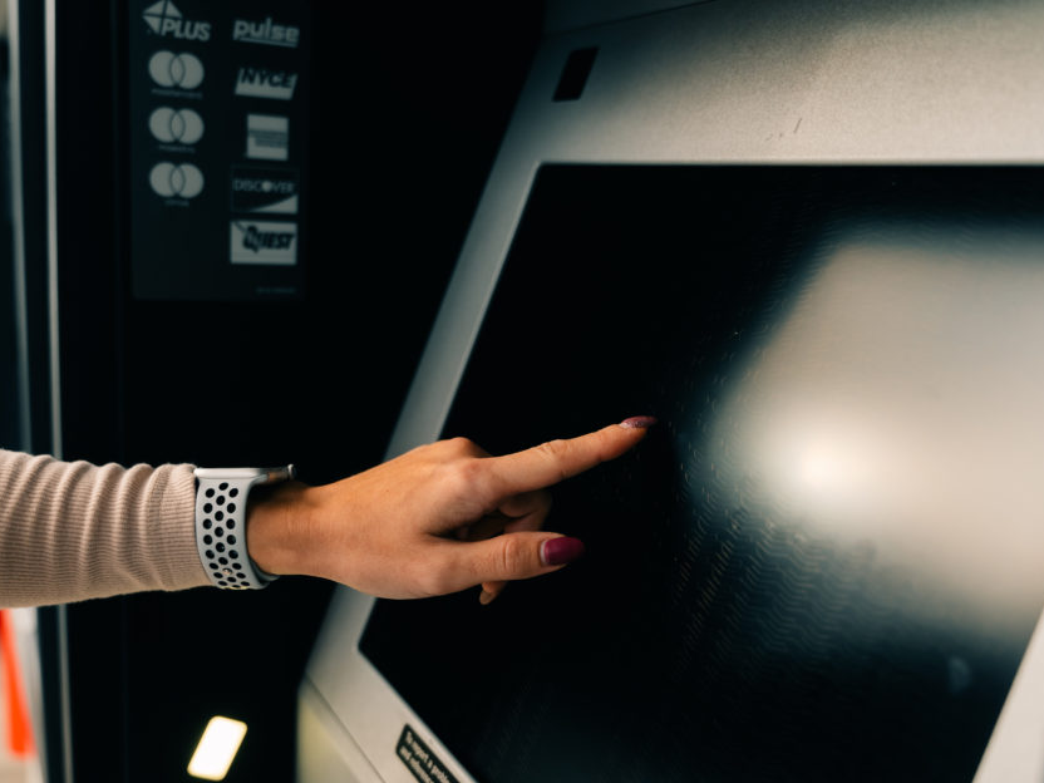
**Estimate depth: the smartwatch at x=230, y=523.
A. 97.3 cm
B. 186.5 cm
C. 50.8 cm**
C.

